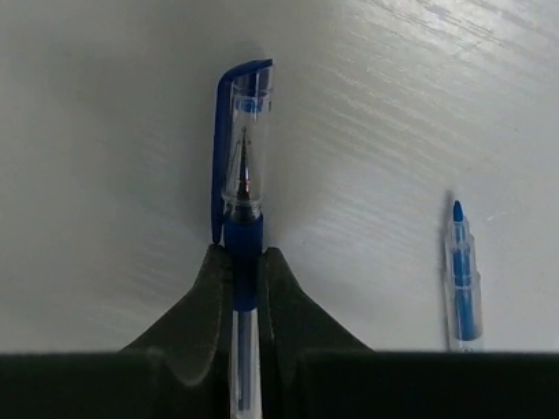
Who's closer to the camera, the capped blue pen at (x=244, y=166) or point (x=136, y=255)? Answer: The capped blue pen at (x=244, y=166)
Which is the far one, point (x=536, y=280) or point (x=297, y=134)? Answer: Point (x=536, y=280)
Is point (x=236, y=234) nearer than 20 centimeters to the camera or not? True or false? Answer: True
distance camera point (x=45, y=229) Answer: Approx. 15.0 centimeters
What distance separates point (x=147, y=145) from the camera? Answer: Approx. 13.8 centimeters
